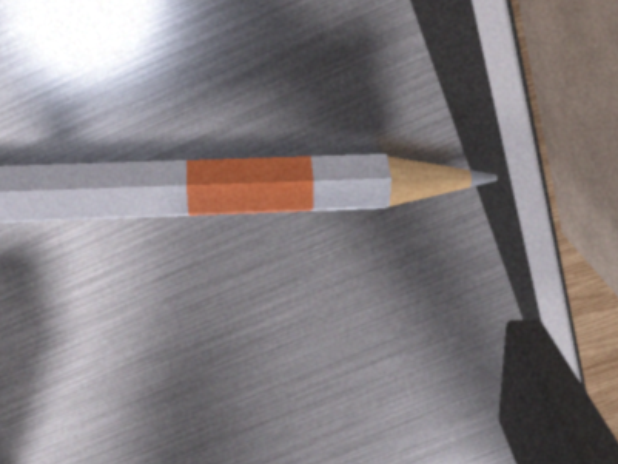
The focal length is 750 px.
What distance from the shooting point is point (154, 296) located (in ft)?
0.468

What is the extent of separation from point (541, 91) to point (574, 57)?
0.463 feet

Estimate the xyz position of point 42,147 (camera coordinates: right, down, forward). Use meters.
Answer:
(-0.045, -0.014, 0.127)

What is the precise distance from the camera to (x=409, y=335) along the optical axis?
0.502ft

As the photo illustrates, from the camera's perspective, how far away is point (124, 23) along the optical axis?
118 mm

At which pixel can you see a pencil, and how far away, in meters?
(124,190), 0.121 meters

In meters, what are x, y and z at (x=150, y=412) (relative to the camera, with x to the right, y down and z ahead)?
(-0.033, 0.037, 0.155)

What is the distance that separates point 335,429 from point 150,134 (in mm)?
76

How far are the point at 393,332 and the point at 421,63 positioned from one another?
55 mm

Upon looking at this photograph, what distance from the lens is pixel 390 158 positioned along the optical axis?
12.9cm

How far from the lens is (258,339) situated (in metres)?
0.150

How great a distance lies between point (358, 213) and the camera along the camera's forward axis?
0.456 ft

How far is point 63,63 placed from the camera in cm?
12.0

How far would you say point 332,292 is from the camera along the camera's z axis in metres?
0.146
